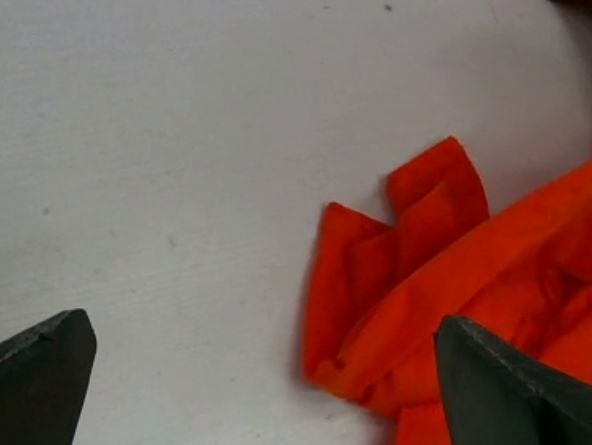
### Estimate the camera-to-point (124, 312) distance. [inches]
13.1 inches

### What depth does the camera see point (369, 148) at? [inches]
17.3 inches

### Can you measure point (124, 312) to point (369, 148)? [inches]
8.0 inches

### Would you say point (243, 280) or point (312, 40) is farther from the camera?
Point (312, 40)

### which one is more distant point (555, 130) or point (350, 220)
Point (555, 130)

